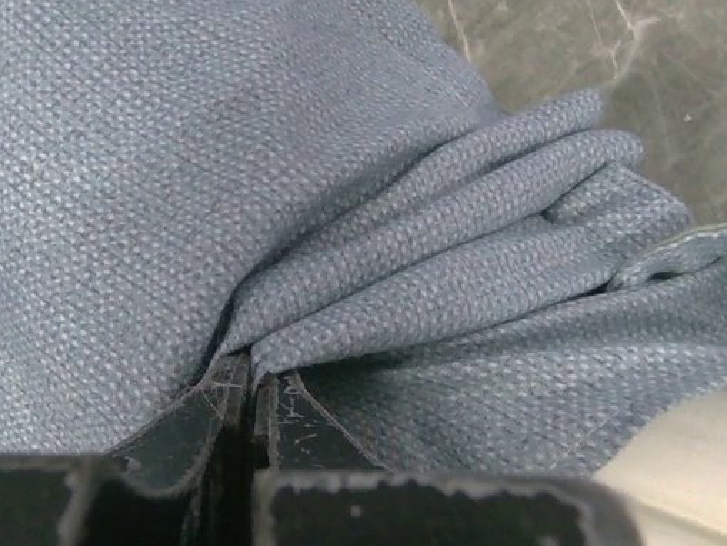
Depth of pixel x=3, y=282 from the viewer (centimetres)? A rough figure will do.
14
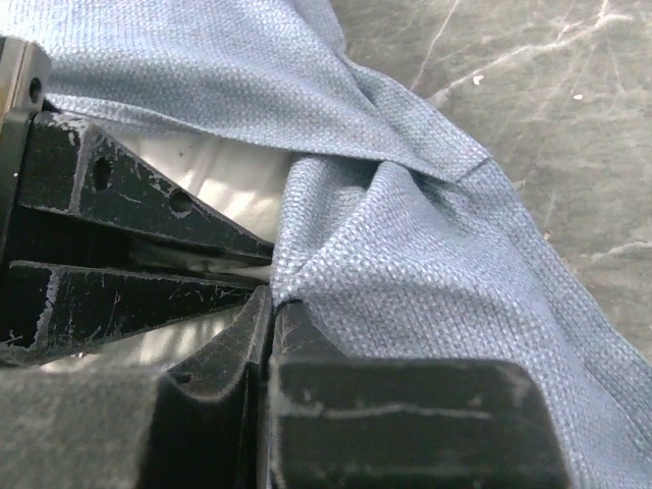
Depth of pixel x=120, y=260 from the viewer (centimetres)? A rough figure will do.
13
